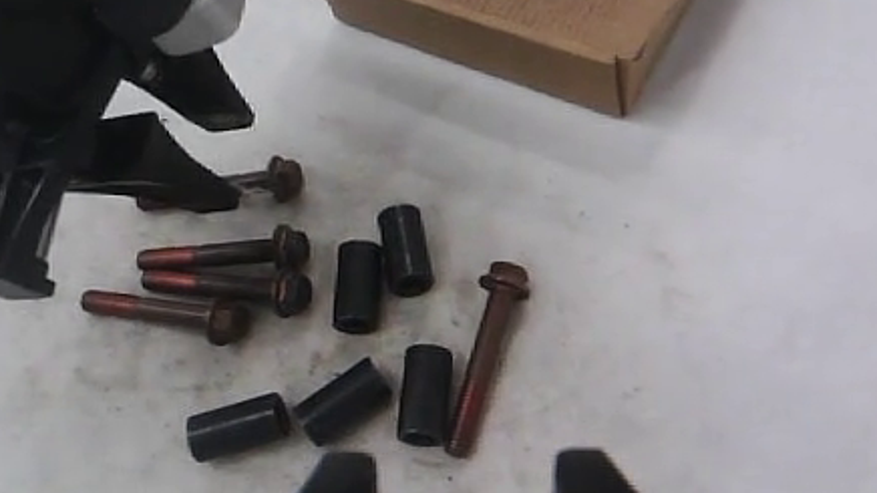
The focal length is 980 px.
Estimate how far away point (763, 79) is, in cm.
40.9
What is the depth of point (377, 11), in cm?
43.7
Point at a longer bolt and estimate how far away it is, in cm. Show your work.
Location: (485, 355)
Edges: (446, 451), (512, 263)
Size in pixels = √((512 − 446)² + (451 − 263)²) = 199 px
Actual size ≈ 7.5 cm
Depth = focal length × actual size ÷ size in pixels = 980 × 7.5 ÷ 199 = 36.9 cm
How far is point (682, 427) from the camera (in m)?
0.35
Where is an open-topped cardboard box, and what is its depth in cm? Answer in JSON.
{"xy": [465, 31], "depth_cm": 41.0}
